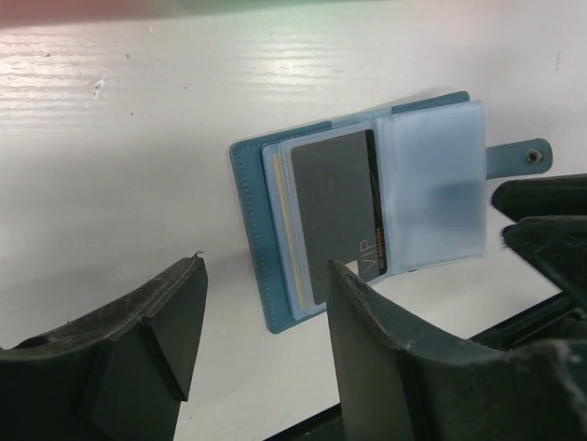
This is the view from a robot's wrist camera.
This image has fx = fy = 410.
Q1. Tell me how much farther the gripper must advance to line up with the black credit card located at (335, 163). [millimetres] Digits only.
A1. 75

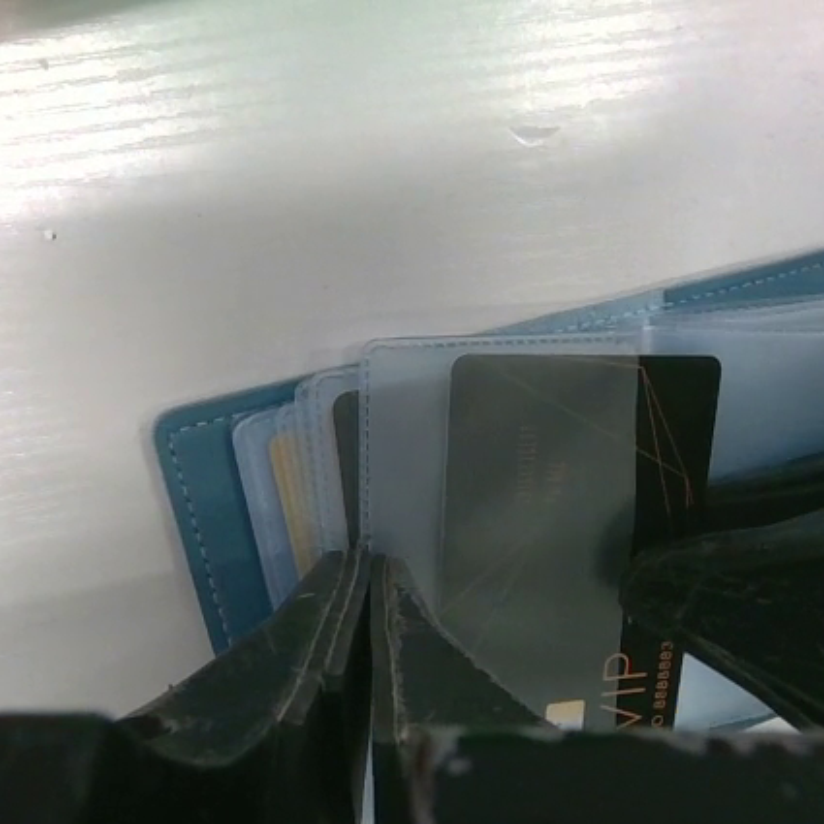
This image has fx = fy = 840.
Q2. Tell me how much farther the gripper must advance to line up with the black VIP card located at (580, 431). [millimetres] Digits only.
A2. 23

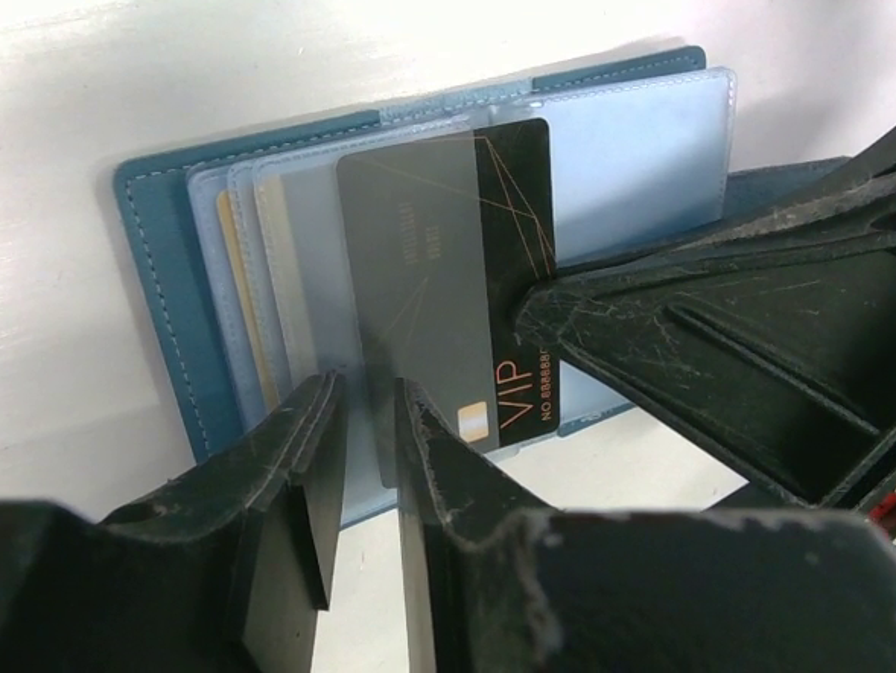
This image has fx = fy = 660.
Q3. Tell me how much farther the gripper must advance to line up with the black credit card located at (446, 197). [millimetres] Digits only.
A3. 34

